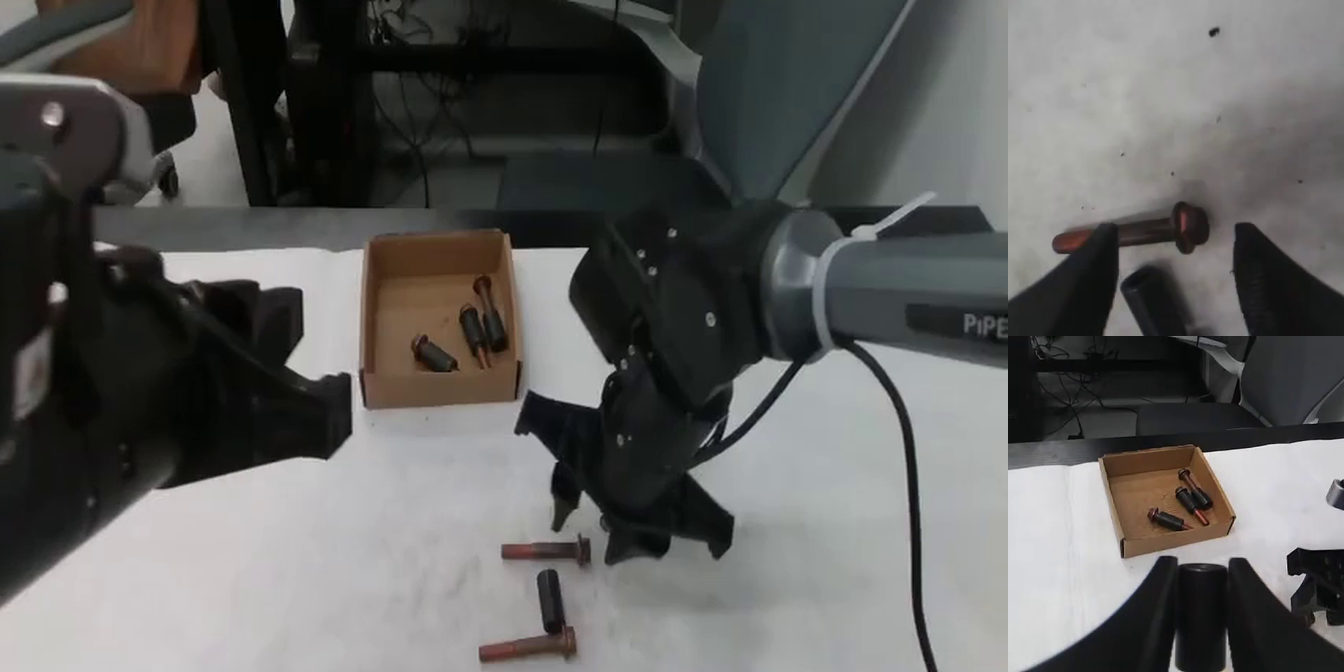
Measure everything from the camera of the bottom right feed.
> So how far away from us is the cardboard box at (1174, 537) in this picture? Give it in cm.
Roughly 44 cm.
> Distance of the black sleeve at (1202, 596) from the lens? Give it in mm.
Roughly 114 mm.
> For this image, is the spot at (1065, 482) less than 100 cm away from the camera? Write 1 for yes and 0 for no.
1
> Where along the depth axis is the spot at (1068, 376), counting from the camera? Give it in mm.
Roughly 2151 mm.
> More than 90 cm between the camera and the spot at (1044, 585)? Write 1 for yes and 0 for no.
0
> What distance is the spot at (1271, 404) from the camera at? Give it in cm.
Roughly 107 cm.
